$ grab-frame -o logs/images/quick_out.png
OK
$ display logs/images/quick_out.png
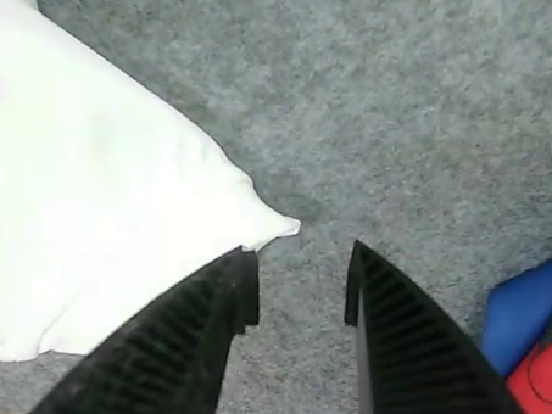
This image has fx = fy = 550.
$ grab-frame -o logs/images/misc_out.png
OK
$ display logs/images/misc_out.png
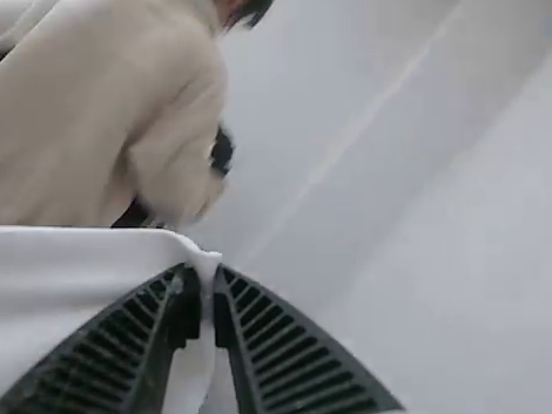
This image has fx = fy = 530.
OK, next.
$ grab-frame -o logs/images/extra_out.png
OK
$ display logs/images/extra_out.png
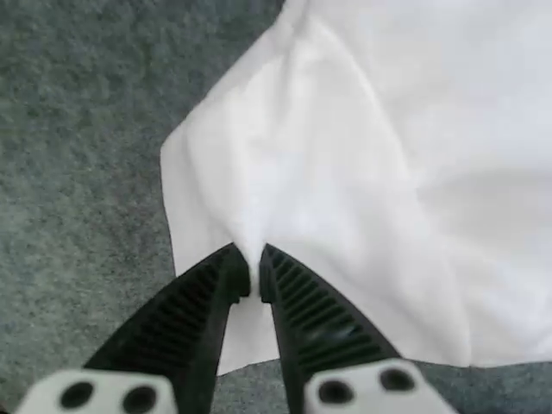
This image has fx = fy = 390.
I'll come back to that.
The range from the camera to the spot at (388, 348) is 8.5 cm.
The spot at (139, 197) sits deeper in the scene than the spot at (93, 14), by 2.7 cm.
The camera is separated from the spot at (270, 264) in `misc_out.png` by 142.1 cm.
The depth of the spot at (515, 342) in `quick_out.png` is 18.0 cm.
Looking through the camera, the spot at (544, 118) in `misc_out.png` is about 123.4 cm away.
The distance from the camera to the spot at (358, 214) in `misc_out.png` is 138.5 cm.
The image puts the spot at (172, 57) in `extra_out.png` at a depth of 11.9 cm.
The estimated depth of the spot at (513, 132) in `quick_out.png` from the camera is 16.5 cm.
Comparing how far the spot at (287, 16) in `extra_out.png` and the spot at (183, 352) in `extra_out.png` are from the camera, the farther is the spot at (287, 16) in `extra_out.png`.
